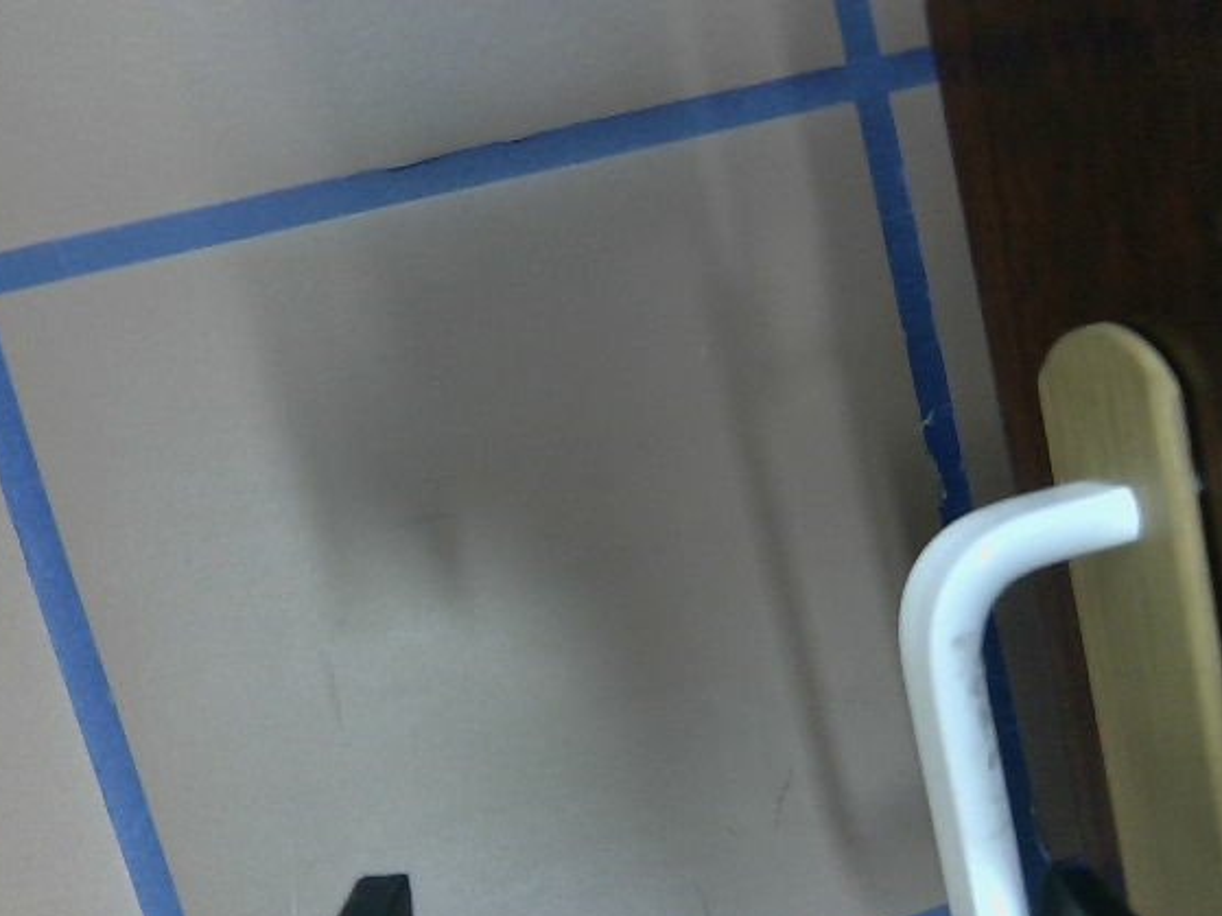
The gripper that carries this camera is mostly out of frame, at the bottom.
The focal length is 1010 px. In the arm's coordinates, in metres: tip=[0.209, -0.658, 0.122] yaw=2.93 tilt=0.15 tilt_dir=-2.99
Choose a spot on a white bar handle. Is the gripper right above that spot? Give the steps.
White bar handle: at (997, 545)
Going straight down, the gripper lands at: (621, 709)
Error right in the image ≈ 0.048 m
Error up in the image ≈ 0.053 m
Image right, in the arm's axes = (cos(yaw), sin(yaw)) = (cos(2.93), sin(2.93)) = (-0.978, 0.210)
Image up, in the arm's axes = (-sin(yaw), cos(yaw)) = (-0.210, -0.978)
Move = error right × image right + error up × image up = 0.048 × (-0.978, 0.210) + 0.053 × (-0.210, -0.978) = (-0.058, -0.042) m
Goal = tip + move = (0.209, -0.658) + (-0.058, -0.042) = (0.151, -0.700) m
Length of the move = √((-0.058)² + (-0.042)²) = 0.072 m
Lined up (within 0.02 m)? 0.072 ≥ 0.02, so no
